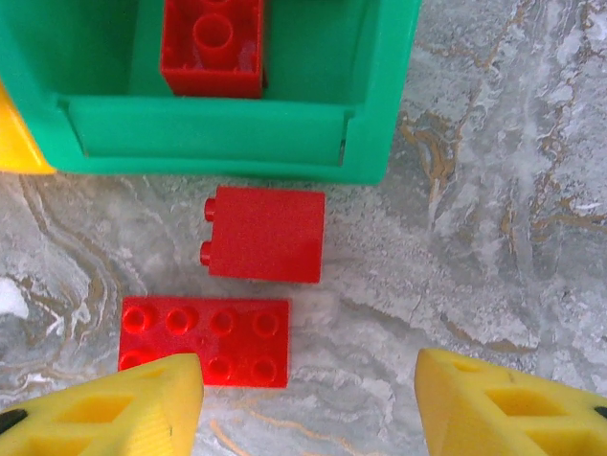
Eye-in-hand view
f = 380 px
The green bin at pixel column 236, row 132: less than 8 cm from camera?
no
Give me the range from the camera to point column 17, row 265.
about 16.4 cm
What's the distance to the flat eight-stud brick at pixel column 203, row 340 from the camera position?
about 13.5 cm
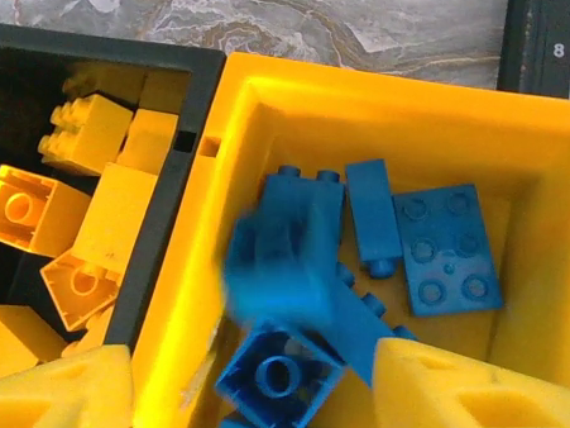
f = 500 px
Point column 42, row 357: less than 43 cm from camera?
yes
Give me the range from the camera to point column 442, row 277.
about 19.3 cm
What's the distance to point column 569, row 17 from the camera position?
about 18.7 cm
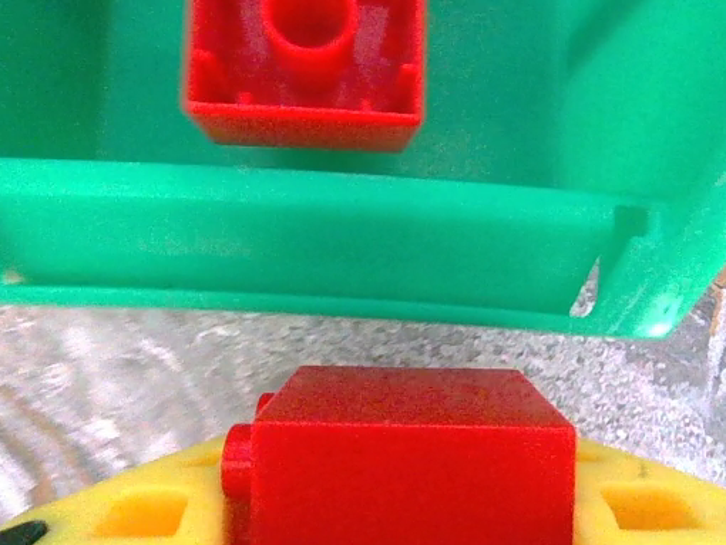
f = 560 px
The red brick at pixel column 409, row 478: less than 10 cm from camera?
yes
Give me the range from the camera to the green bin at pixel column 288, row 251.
about 8.2 cm
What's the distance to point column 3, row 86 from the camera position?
about 8.9 cm
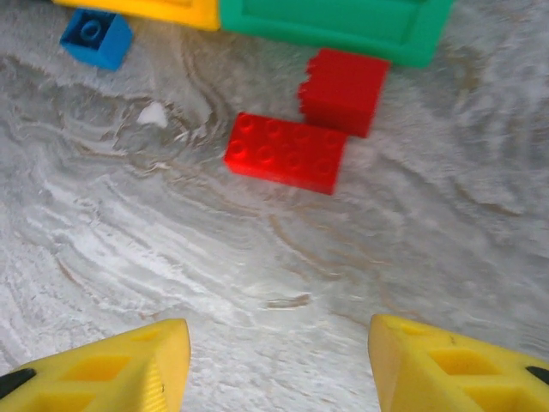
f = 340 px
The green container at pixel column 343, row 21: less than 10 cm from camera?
no
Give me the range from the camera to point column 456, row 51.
about 20.5 cm
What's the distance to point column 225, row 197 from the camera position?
about 20.2 cm
